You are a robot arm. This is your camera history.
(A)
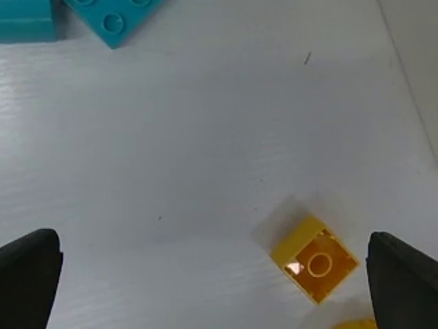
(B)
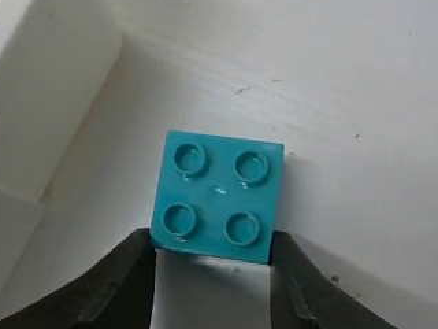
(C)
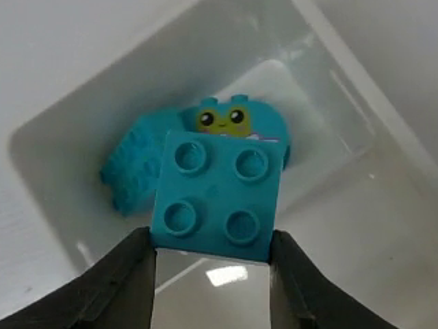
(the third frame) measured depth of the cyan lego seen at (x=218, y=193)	14 centimeters.
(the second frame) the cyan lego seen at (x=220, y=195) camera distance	14 centimeters.
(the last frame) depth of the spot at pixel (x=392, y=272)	28 centimeters.
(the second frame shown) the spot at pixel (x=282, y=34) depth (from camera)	16 centimeters.
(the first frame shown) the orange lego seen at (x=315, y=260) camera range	27 centimeters.
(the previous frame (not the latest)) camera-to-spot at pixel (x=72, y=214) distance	16 centimeters.
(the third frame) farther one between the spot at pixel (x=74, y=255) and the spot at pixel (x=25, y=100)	The spot at pixel (x=25, y=100).
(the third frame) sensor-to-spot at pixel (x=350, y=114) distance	30 centimeters.
